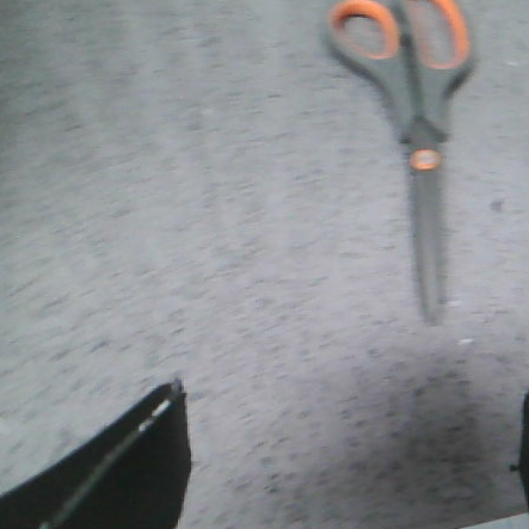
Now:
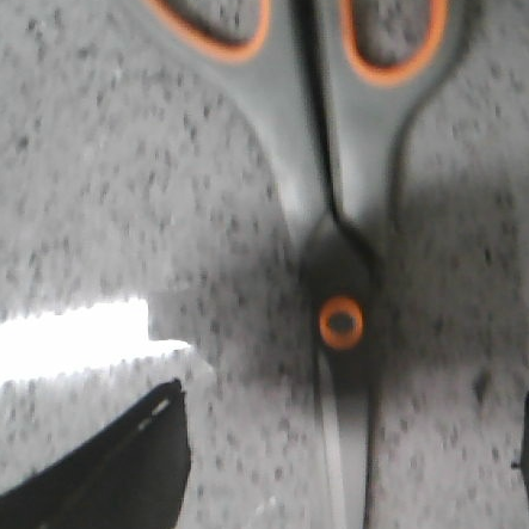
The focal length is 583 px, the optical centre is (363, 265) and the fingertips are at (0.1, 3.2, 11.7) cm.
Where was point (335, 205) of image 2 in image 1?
[422, 114]
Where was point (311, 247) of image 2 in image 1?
[411, 129]
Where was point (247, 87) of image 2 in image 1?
[382, 69]
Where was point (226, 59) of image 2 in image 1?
[373, 57]
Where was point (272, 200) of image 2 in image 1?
[391, 121]
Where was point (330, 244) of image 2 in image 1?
[420, 128]
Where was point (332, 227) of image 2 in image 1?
[421, 121]
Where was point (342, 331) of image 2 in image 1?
[426, 162]
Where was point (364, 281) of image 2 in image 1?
[436, 144]
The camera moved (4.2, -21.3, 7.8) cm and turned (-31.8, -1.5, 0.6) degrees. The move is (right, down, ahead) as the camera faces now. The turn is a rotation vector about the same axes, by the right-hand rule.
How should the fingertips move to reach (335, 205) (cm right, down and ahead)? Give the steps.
In image 1: (422, 114)
Lens distortion: small
Without the rotation = (422, 114) rotated by (31.8, 1.5, -0.6) degrees = (460, -348)
Shift in y = -348 - 205 = -553 px
Pixels from centre = -348 - 265 = -613 px
Depth = (focal length * move down - pixels from centre * move ahead) / shift = (583 * (-21.3) - (-613) * 7.8) / (-553) = (-12417.9 - (-4781.4)) / (-553) = -7636.5 / (-553) = 13.8 cm
Right of the camera = (x - centre x) * depth / focal length = (335 - 363) * 13.8 / 583 = -0.7 cm
Down from the camera = (y - centre y) * depth / focal length = (205 - 265) * 13.8 / 583 = -1.4 cm
From the fingertips = (right, down, depth) - fingertips = (-0.7, -1.4, 13.8) - (0.1, 3.2, 11.7) = (-0.8, -4.6, 2.1) cm
Between the fingers? no
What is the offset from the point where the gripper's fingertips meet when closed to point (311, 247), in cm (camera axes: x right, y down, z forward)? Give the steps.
In image 1: (411, 129)
Lens distortion: small
Without the rotation = (411, 129) rotated by (31.8, 1.5, -0.6) degrees = (444, -319)
Shift in y = -319 - 247 = -566 px
Pixels from centre = -319 - 265 = -584 px
Depth = (focal length * move down - pixels from centre * move ahead) / shift = (583 * (-21.3) - (-584) * 7.8) / (-566) = (-12417.9 - (-4555.2)) / (-566) = -7862.7 / (-566) = 13.9 cm
Right of the camera = (x - centre x) * depth / focal length = (311 - 363) * 13.9 / 583 = -1.2 cm
Down from the camera = (y - centre y) * depth / focal length = (247 - 265) * 13.9 / 583 = -0.4 cm
From the fingertips = (right, down, depth) - fingertips = (-1.2, -0.4, 13.9) - (0.1, 3.2, 11.7) = (-1.3, -3.6, 2.2) cm
Between the fingers? no
